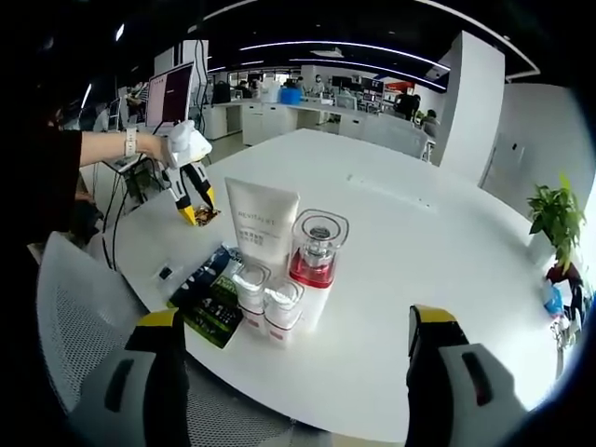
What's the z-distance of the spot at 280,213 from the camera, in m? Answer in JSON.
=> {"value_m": 0.139}
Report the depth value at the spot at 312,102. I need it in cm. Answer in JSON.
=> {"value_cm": 279.3}
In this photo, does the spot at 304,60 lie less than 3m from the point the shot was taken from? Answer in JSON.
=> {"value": false}
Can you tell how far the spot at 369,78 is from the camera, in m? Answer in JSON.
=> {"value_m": 3.522}
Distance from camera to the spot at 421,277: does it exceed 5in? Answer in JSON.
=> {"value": true}
